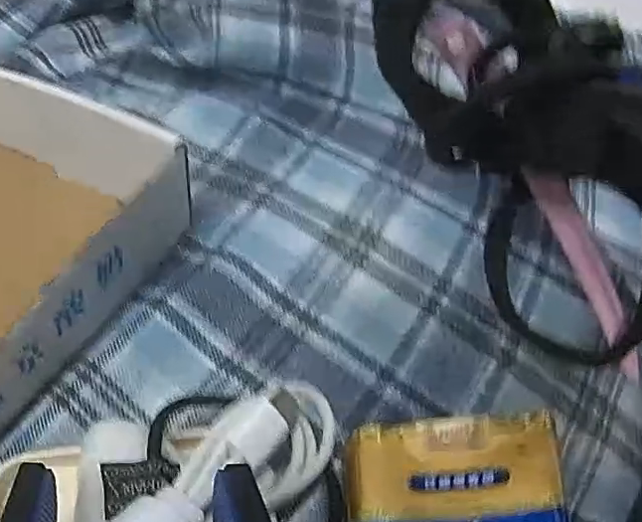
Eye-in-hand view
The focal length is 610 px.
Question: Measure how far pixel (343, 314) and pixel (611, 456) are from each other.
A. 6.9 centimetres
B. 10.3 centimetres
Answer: B

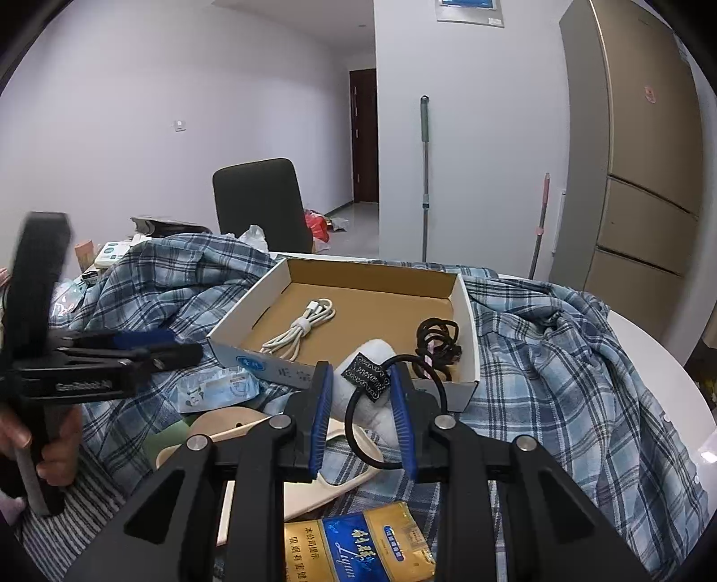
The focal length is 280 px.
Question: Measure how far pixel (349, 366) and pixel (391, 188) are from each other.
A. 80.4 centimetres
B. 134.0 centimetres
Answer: B

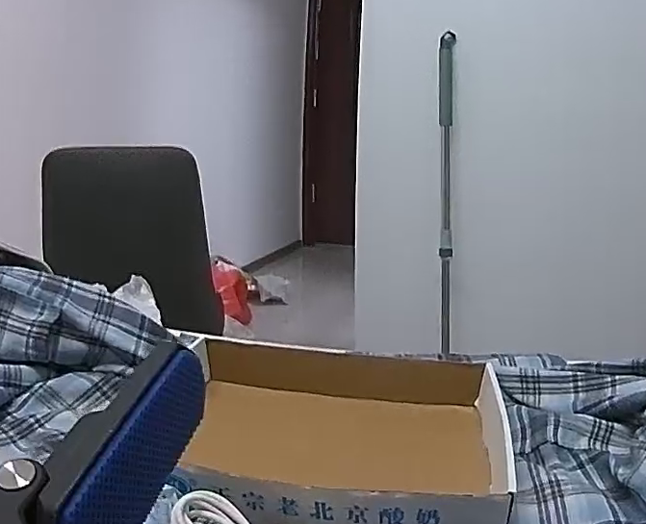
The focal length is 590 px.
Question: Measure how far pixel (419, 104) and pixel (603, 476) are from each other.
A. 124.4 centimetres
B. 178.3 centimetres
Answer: A

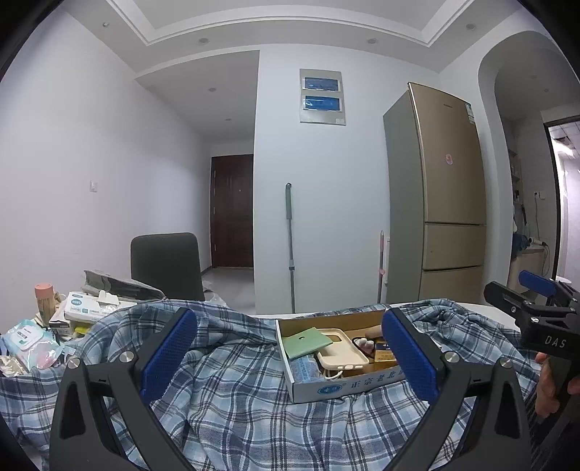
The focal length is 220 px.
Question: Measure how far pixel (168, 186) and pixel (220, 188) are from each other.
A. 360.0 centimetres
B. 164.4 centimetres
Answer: B

